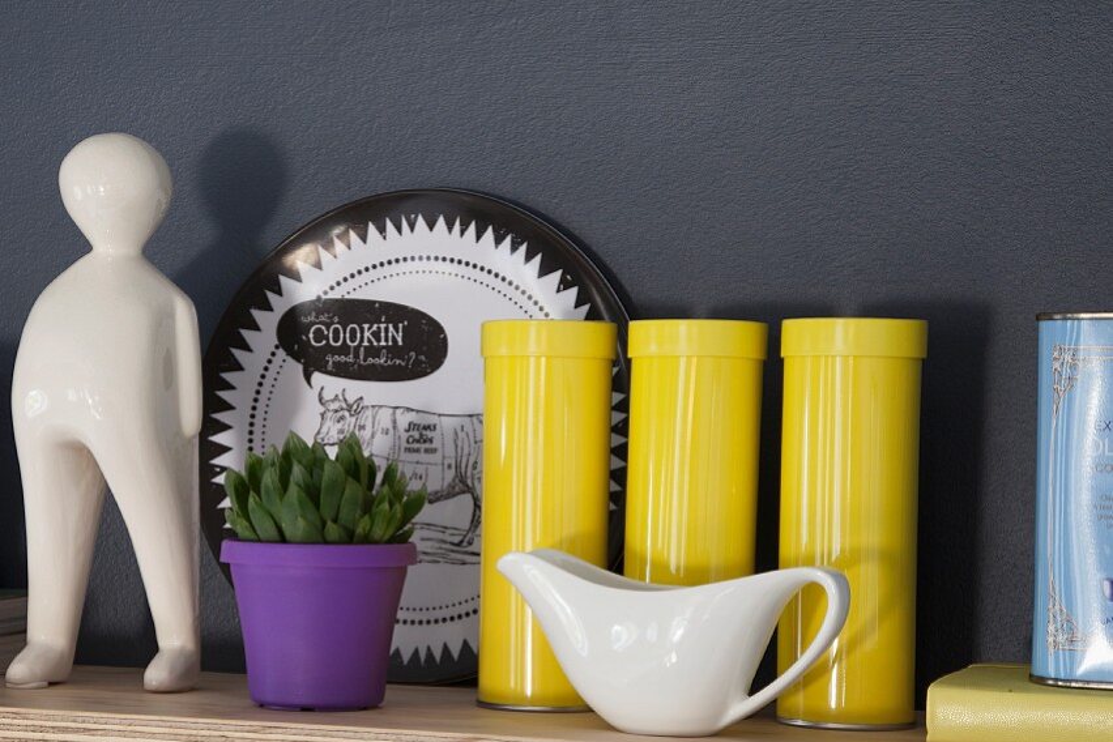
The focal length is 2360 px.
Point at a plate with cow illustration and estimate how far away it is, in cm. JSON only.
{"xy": [399, 375], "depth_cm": 136.2}
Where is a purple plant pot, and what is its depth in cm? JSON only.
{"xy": [318, 619], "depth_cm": 121.2}
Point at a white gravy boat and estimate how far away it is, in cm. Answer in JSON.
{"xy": [668, 639], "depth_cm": 114.7}
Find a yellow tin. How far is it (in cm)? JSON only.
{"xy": [851, 512], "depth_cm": 119.6}
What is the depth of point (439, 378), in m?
1.355
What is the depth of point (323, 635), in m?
1.213
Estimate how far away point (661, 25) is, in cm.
134.2
